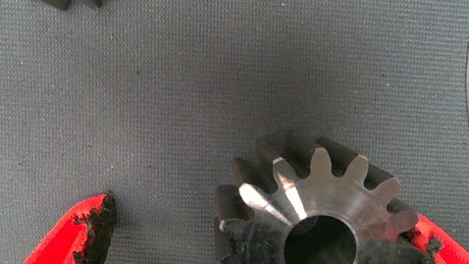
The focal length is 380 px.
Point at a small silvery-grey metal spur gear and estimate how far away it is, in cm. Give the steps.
Position in the image: (310, 245)
Edges: (216, 247), (403, 238)
Span in pixels = √((403 - 216)² + (247 - 238)²) = 187 px
Real span ≈ 3.8 cm
Depth = focal length × real span / span in pixels = 380 × 3.8 / 187 = 7.7 cm
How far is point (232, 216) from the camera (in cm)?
7.6
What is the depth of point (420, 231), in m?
0.083
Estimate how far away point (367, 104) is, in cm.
9.6
